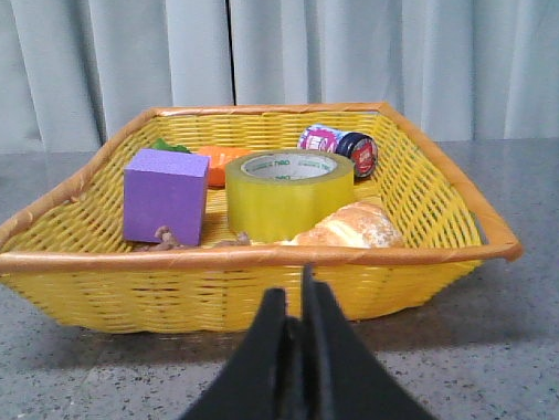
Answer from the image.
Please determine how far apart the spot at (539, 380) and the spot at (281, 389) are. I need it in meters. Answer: 0.243 m or so.
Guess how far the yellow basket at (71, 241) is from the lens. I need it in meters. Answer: Somewhere near 0.374 m.
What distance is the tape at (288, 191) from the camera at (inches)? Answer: The tape at (288, 191) sits about 16.2 in away.
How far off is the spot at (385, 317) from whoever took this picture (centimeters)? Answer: 33.5 cm.
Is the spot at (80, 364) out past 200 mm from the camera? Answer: yes
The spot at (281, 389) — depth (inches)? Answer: I'd say 3.1 in.
